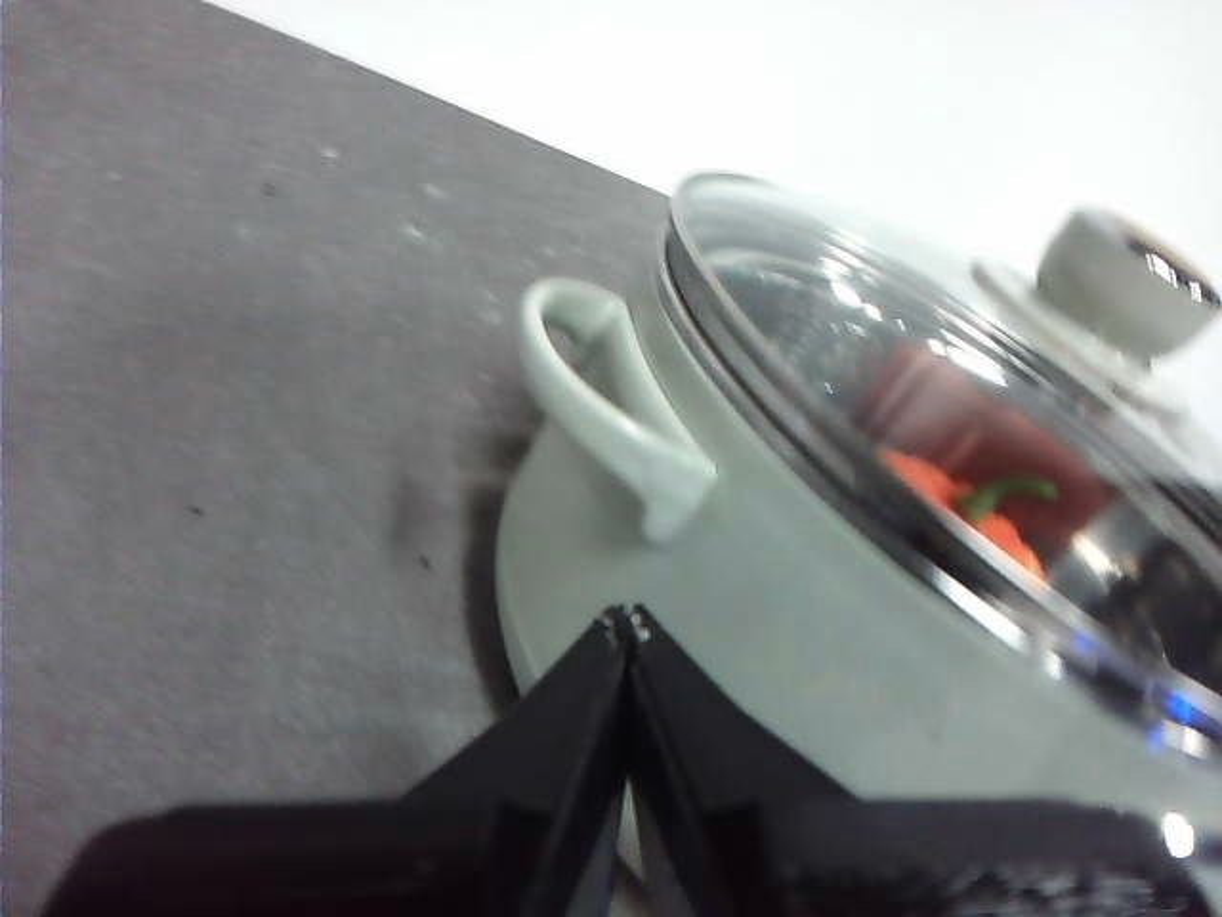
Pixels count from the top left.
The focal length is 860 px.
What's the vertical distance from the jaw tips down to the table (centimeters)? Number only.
11.8

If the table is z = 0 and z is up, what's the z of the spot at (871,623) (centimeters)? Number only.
11.5

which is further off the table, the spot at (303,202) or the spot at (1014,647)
spot at (1014,647)

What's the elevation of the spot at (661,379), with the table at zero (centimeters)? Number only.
11.7

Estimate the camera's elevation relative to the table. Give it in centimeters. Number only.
20.4

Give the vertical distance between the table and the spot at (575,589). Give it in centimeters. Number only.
6.0

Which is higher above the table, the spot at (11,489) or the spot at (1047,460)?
spot at (1047,460)

